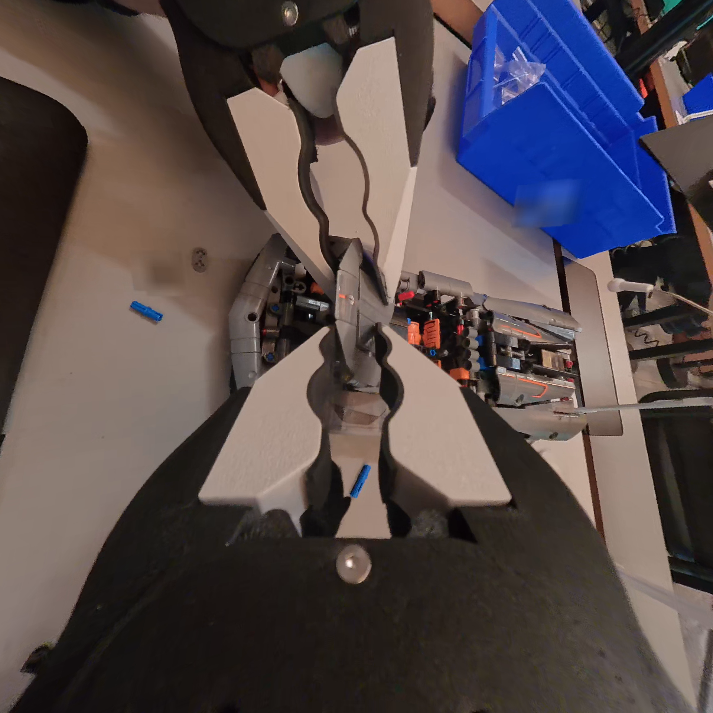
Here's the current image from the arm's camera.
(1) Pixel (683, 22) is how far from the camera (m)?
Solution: 0.572
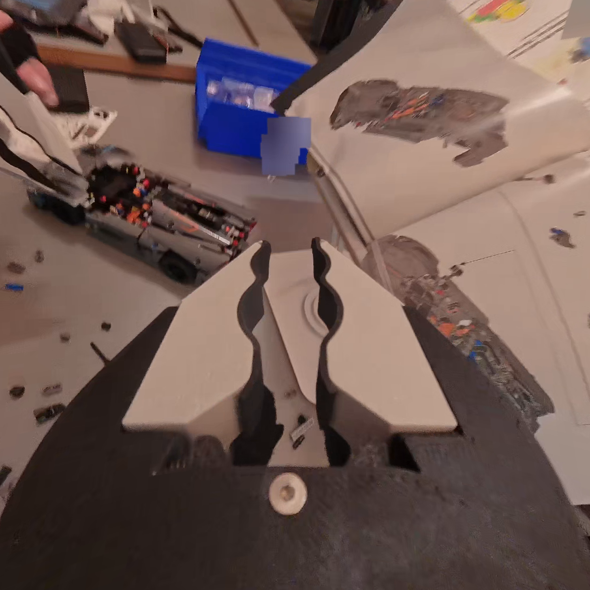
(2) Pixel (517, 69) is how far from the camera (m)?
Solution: 0.267
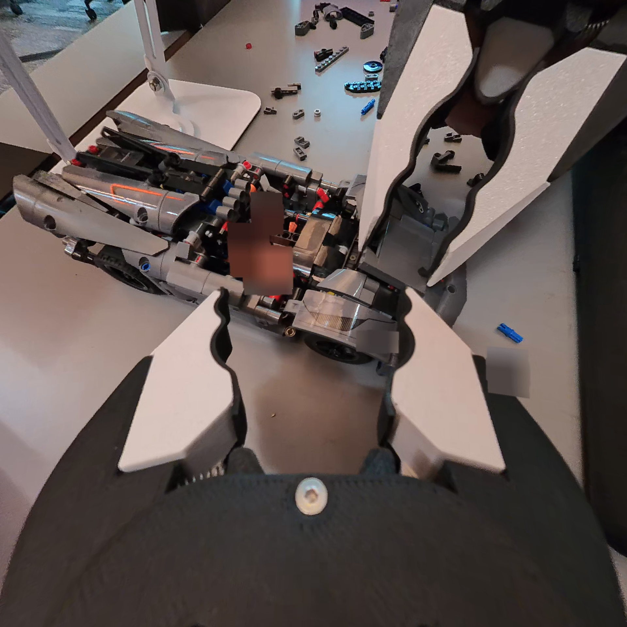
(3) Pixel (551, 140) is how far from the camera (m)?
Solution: 0.105
